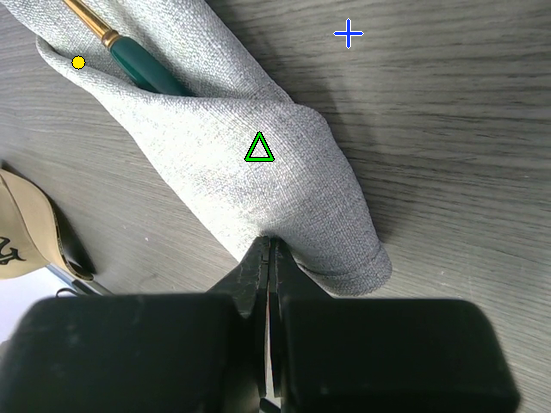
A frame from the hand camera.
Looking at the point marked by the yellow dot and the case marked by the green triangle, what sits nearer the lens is the case marked by the green triangle.
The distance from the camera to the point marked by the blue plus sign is 10.1 cm.
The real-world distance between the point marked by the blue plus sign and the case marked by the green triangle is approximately 4.4 cm.
